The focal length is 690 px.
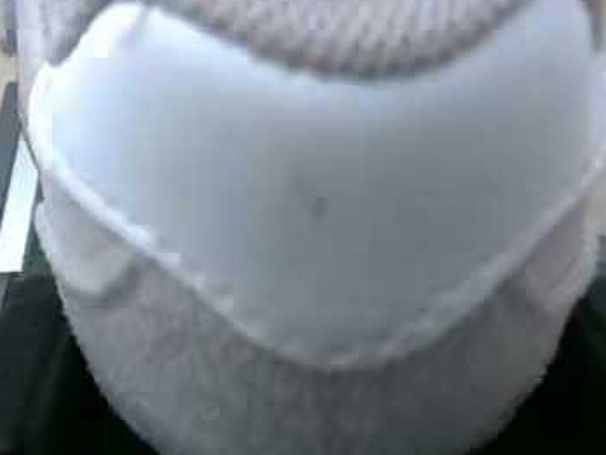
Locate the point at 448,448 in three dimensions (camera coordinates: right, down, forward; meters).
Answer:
(0.013, 0.020, 0.063)

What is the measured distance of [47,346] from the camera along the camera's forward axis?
0.064m

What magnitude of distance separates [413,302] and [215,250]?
16mm

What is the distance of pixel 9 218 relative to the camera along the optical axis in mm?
113

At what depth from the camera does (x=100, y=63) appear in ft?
0.170

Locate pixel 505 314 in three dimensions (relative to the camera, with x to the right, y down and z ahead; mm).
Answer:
(17, 7, 58)

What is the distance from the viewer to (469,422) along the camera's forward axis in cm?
6.3

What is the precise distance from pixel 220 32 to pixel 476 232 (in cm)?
2.5

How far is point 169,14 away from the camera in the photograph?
0.164ft

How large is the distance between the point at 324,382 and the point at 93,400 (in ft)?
0.089

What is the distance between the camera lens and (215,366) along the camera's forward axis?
54 millimetres

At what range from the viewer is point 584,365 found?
70 millimetres

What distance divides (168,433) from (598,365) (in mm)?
42

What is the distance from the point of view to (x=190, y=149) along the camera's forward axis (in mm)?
51

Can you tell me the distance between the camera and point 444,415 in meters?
0.060

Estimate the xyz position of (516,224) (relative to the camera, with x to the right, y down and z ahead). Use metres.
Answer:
(0.017, 0.000, 0.056)

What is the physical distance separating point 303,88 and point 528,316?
0.091 feet
